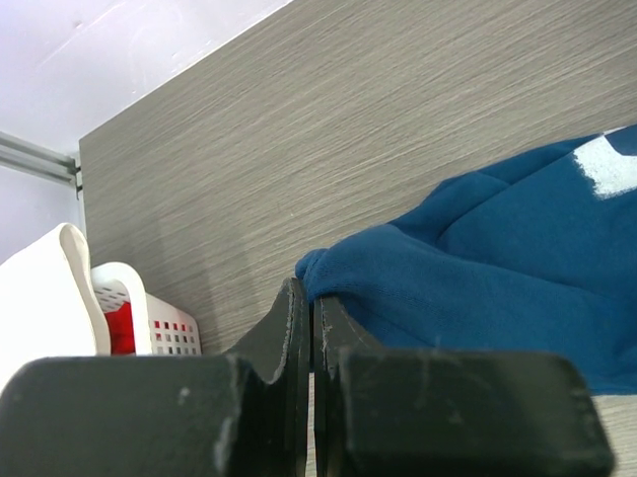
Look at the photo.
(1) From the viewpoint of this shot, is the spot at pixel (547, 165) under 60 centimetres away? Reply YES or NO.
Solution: YES
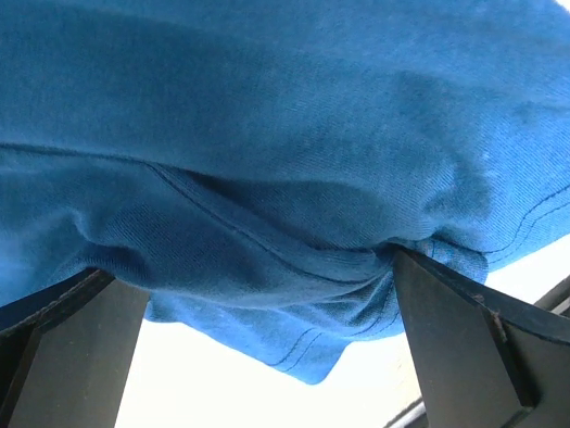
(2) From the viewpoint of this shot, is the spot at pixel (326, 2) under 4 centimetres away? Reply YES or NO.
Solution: NO
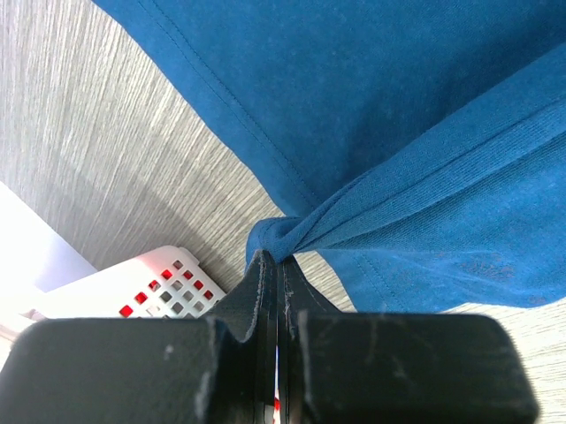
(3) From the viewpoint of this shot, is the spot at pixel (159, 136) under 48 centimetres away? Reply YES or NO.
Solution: YES
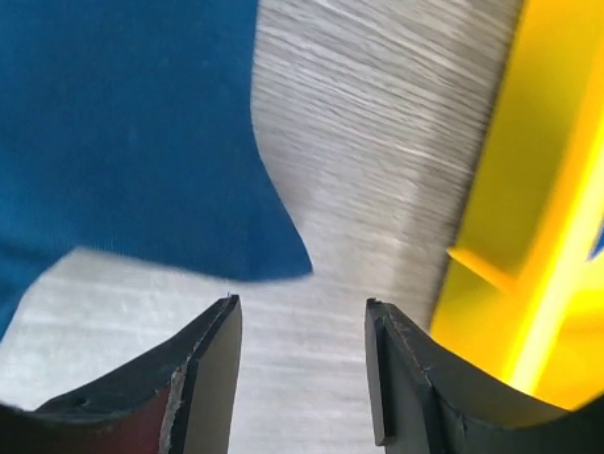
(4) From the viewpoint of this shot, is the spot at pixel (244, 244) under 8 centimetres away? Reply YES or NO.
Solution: NO
